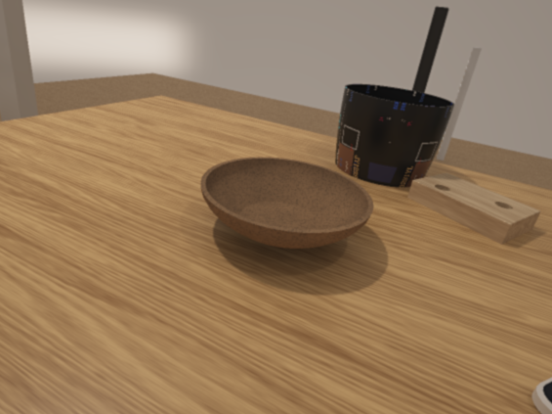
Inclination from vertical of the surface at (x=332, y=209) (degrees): 53°
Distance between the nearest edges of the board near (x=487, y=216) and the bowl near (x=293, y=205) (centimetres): 10 centimetres
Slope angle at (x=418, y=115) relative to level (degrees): 89°
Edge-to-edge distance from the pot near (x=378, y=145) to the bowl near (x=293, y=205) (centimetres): 9 centimetres
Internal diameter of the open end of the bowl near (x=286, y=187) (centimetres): 12 centimetres
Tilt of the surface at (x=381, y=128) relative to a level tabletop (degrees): 87°
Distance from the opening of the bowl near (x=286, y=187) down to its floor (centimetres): 3 centimetres
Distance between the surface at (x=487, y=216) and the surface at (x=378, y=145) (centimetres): 12 centimetres
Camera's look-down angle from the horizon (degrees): 27°
